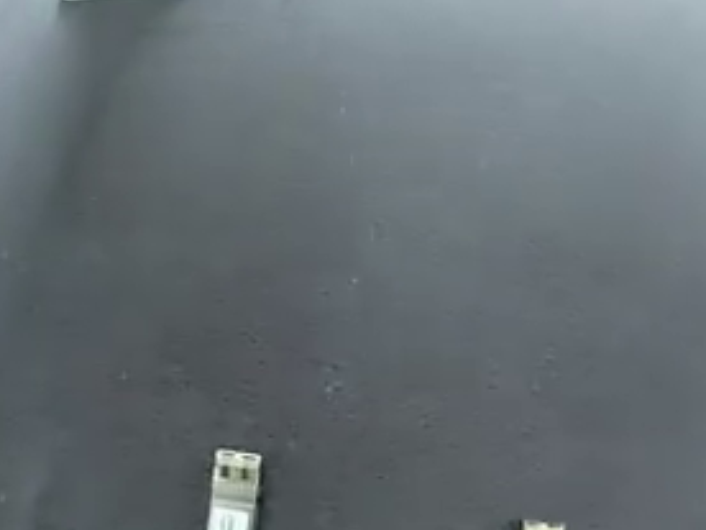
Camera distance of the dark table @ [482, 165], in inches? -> around 7.9 in
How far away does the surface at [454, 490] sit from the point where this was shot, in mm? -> around 153 mm
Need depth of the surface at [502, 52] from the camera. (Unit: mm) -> around 225 mm
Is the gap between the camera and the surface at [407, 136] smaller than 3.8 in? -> nope
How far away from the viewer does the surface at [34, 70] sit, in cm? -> around 22.3 cm
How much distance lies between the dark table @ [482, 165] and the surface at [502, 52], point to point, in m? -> around 0.067 m
